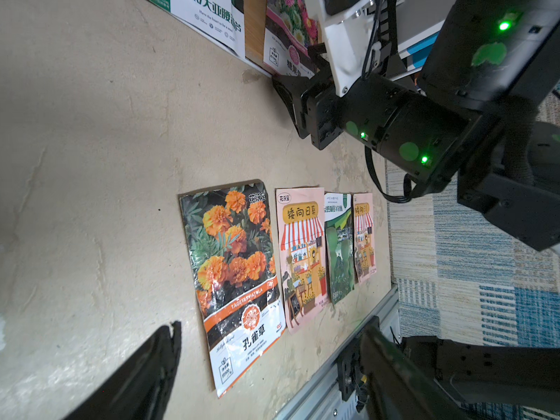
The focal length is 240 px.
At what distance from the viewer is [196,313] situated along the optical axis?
20.3 cm

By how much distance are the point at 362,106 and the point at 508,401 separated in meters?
0.39

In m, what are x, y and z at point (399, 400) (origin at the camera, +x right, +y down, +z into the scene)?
(0.038, 0.057, 0.078)

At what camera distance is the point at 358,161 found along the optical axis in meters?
0.52

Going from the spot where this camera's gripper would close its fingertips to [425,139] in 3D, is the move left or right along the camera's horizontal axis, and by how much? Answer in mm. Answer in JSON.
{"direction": "right", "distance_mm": 118}

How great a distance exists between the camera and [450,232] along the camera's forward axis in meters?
0.64

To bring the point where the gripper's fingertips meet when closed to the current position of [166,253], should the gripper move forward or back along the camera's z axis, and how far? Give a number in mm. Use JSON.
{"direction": "forward", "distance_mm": 89}

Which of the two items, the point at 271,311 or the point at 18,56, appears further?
the point at 271,311

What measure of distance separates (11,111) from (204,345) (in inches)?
7.95

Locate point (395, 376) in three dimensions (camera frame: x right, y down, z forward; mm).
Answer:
(37, 50, 78)

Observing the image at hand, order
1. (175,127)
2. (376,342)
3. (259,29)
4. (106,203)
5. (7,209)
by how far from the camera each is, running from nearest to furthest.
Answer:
1. (376,342)
2. (7,209)
3. (106,203)
4. (175,127)
5. (259,29)

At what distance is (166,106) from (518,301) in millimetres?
792

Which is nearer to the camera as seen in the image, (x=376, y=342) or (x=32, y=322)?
(x=376, y=342)

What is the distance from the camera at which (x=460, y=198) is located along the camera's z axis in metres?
0.19

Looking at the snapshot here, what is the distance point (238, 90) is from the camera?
0.25 meters

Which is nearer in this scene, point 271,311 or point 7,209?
point 7,209

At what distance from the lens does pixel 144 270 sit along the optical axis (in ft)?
0.56

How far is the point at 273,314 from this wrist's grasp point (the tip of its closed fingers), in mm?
193

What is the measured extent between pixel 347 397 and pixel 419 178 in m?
0.38

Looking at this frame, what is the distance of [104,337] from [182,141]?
0.15 m

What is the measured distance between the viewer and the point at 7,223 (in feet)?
0.39

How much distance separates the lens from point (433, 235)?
2.188ft

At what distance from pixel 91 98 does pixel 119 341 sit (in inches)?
6.08

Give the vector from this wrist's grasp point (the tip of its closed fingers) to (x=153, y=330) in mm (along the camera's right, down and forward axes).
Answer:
(-91, 36, 78)

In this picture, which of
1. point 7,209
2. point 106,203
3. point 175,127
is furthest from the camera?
point 175,127

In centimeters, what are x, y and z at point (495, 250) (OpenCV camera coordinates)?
(51.3, 8.9, 58.7)

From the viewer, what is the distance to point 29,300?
0.12 m
